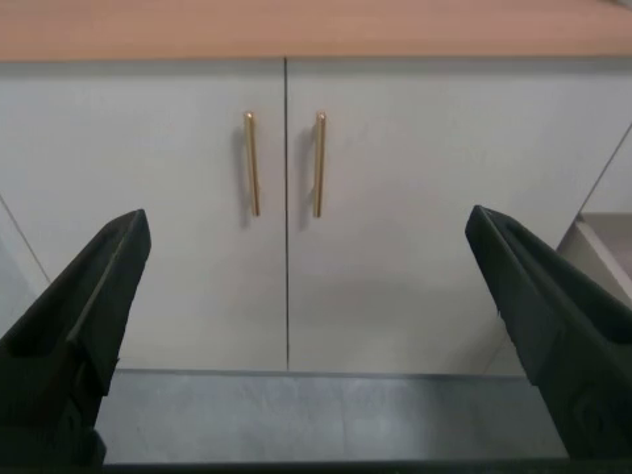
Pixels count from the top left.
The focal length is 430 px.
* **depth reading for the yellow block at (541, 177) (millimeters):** can't see any yellow block
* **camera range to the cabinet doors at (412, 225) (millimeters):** 641
